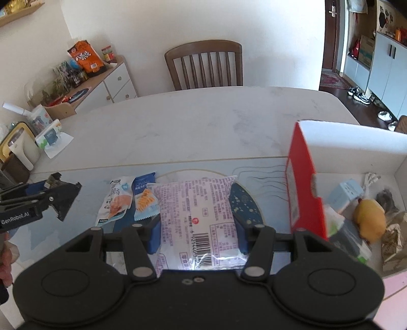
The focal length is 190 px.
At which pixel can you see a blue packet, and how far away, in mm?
(145, 200), 304 mm

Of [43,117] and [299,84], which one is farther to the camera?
[299,84]

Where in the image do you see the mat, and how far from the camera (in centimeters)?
(243, 205), 28.6 centimeters

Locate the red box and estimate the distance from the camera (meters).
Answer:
(302, 193), 0.205 meters

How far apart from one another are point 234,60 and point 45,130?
1.007 m

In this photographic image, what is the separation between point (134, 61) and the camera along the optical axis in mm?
1036

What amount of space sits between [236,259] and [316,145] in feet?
0.747

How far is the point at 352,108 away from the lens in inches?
60.82

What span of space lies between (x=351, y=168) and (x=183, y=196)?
0.317 metres

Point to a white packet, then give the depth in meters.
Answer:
(116, 203), 0.311 meters

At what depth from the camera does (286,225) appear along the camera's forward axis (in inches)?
9.91

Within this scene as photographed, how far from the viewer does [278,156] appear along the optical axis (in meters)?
0.334

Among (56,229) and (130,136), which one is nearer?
(56,229)

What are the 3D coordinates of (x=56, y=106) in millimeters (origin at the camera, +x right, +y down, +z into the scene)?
(-633, -296, 621)

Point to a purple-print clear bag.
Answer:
(198, 218)

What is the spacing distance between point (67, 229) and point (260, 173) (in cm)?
39.3

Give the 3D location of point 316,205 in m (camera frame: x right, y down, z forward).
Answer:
(0.114, 0.031, 0.157)

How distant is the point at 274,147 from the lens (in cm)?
35.0

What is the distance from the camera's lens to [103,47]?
931 mm

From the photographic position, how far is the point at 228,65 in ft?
3.245

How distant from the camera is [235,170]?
1.085 feet

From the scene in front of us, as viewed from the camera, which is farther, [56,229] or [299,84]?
[299,84]
